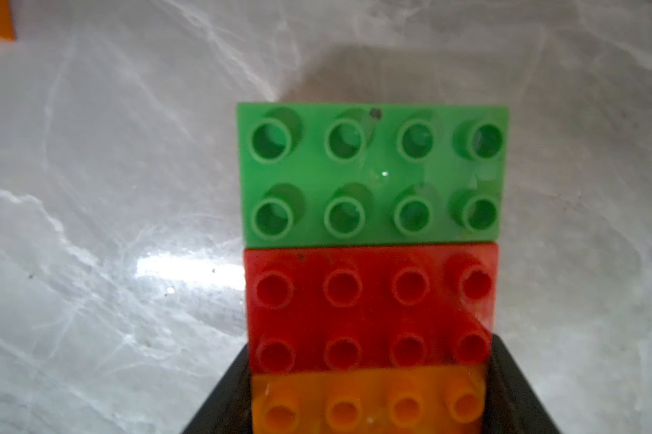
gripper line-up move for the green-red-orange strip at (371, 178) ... Right: 0.00 m / up: 0.06 m
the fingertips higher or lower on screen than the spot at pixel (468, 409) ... Higher
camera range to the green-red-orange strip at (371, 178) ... 0.07 m
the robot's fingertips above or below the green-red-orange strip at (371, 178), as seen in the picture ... Below
